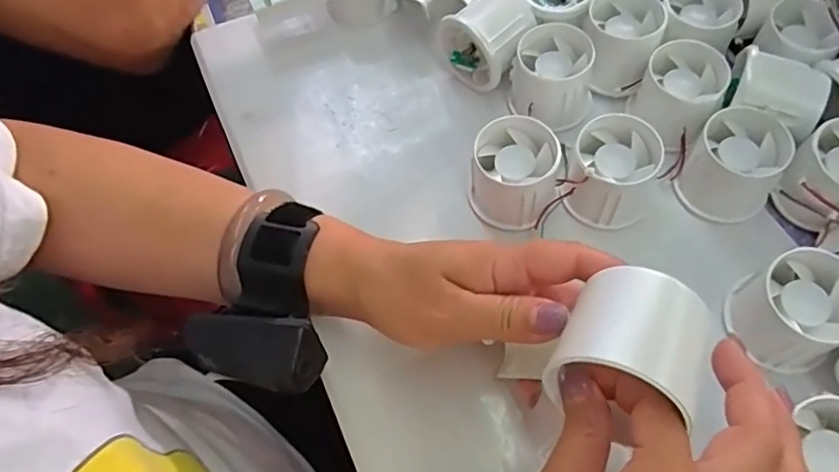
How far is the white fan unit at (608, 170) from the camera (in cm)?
34.6
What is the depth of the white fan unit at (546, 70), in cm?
38.4
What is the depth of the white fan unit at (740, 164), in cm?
34.6
